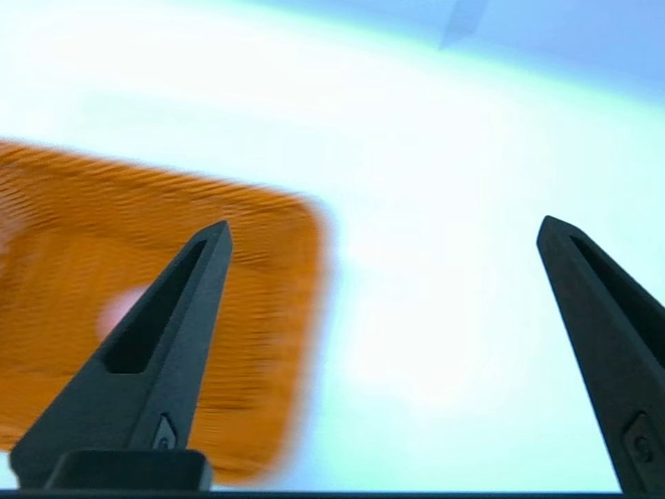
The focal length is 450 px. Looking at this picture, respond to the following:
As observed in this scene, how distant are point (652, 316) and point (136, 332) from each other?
0.10 m

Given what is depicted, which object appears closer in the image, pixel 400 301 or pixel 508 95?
pixel 400 301

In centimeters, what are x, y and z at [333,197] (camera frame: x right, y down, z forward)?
(0.1, -5.5, 48.0)

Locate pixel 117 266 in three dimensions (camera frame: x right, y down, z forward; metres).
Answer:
(-0.212, 0.017, 0.446)

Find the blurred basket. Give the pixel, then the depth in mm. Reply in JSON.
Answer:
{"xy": [2, 228], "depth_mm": 424}

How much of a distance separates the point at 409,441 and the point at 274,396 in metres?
0.13

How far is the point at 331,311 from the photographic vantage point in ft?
1.43

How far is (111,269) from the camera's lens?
44.5 cm

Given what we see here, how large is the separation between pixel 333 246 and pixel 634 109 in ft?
1.33

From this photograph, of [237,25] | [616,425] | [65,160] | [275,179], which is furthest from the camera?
[237,25]

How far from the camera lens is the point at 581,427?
404 millimetres

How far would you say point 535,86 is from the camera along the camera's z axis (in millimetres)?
538

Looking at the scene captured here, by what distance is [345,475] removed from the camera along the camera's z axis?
0.39m

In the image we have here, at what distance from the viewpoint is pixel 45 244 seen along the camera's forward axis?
44.8cm

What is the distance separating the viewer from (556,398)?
41.3 cm

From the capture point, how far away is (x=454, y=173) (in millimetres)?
494

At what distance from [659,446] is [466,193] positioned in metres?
0.43

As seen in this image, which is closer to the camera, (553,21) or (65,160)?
(65,160)
